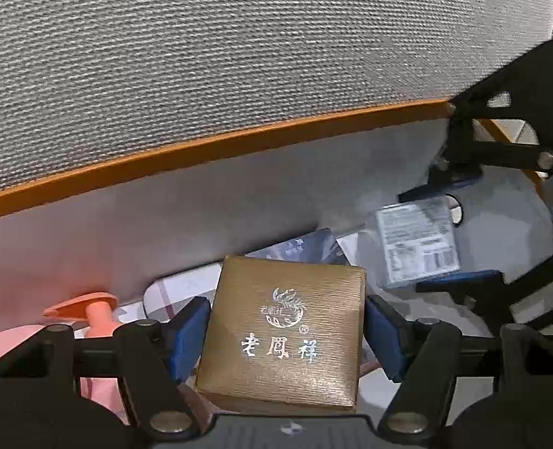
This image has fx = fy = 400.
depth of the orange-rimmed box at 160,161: 0.16 m
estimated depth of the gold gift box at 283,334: 0.13 m
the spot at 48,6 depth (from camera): 0.12 m
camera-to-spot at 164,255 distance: 0.21 m
